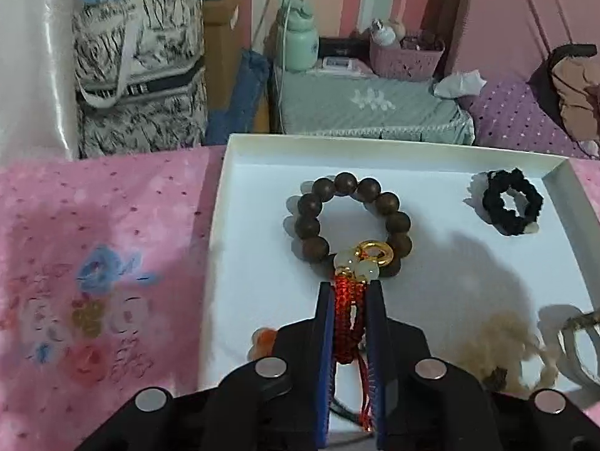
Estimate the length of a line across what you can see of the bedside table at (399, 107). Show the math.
Physical span ≈ 46.7 cm
Endpoints: (279, 100), (466, 111)
Span in pixels = √((466 - 279)² + (111 - 100)²) = 187 px
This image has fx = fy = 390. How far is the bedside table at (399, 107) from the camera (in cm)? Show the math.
Depth = focal length · physical span / span in pixels = 390 · 46.7 / 187 = 97.4 cm
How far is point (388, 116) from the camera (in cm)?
89.3
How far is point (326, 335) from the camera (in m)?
0.091
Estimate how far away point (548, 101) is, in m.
0.957
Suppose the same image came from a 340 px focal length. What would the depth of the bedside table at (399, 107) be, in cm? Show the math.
Depth = focal length · physical span / span in pixels = 340 · 46.7 / 187 = 84.9 cm
